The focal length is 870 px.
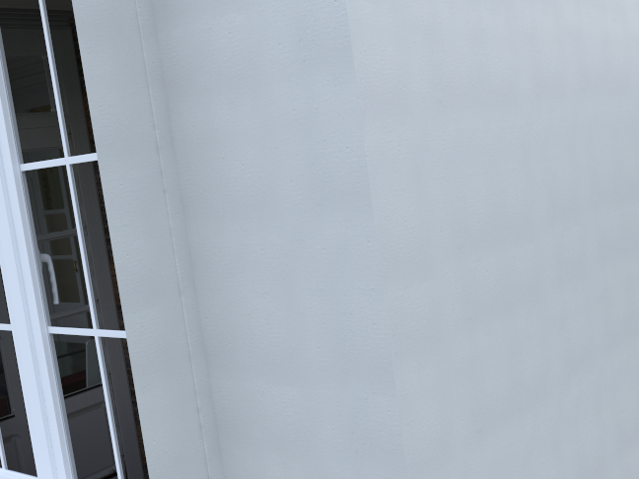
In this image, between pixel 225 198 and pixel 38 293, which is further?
pixel 38 293

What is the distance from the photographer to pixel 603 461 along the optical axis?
3082 mm

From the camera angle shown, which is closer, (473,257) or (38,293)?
(473,257)

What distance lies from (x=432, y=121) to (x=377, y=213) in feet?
1.17

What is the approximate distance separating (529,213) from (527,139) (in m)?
0.23

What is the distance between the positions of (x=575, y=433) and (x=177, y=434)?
4.37ft

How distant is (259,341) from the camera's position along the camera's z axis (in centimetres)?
247

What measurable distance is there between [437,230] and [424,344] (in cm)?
31

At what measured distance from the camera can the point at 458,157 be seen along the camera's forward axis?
2.42 meters

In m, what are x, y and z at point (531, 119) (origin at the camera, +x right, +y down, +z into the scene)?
(0.67, -0.38, 2.75)

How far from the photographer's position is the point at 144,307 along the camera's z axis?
2472 millimetres

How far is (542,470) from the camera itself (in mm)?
2738

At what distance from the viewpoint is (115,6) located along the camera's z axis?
2.43 metres

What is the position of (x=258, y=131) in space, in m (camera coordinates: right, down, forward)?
(-0.16, -0.29, 2.33)

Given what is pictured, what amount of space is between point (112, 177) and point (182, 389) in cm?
65

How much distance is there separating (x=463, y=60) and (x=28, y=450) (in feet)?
11.0

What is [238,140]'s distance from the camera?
239 centimetres

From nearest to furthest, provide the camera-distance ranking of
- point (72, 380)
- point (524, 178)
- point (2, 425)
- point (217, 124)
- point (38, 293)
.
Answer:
point (217, 124) → point (524, 178) → point (38, 293) → point (2, 425) → point (72, 380)

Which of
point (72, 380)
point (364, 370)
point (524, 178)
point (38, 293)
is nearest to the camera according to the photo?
point (364, 370)

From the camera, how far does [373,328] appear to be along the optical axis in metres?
2.19

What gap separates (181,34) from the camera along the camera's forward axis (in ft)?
8.08

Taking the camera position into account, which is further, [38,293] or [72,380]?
[72,380]

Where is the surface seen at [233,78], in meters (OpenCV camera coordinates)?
(-0.23, -0.43, 2.36)
